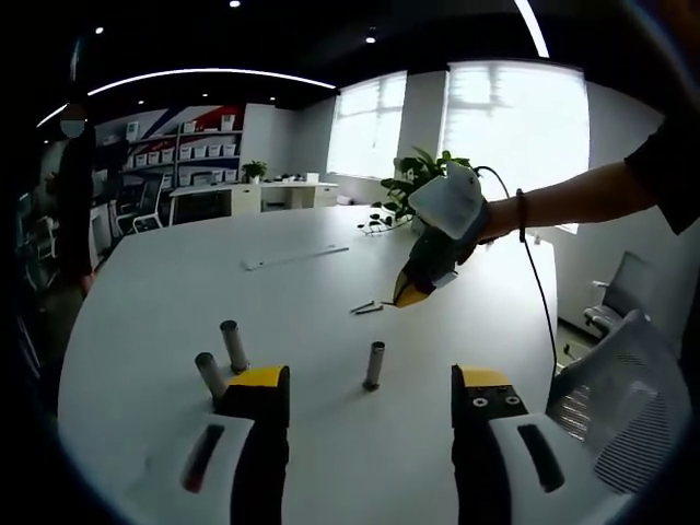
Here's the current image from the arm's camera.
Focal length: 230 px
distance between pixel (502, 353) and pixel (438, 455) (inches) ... 8
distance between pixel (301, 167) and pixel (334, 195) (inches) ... 84
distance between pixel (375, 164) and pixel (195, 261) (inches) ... 137
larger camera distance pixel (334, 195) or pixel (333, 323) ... pixel (334, 195)
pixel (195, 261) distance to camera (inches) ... 18
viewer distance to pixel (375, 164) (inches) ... 137
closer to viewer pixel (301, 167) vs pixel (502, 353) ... pixel (502, 353)
